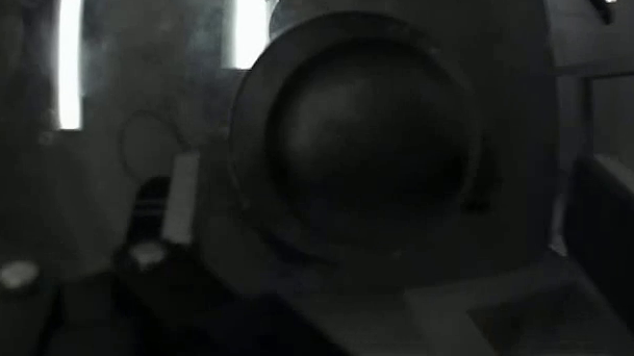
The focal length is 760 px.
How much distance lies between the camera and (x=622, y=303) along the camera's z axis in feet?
0.496

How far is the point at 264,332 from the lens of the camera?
96mm

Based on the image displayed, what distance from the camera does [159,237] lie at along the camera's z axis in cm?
12.5

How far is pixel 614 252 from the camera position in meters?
0.153

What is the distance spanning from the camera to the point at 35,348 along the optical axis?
0.098 m

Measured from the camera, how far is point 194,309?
0.107m

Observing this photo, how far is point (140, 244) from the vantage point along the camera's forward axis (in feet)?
0.391

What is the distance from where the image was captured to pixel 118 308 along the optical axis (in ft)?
0.373
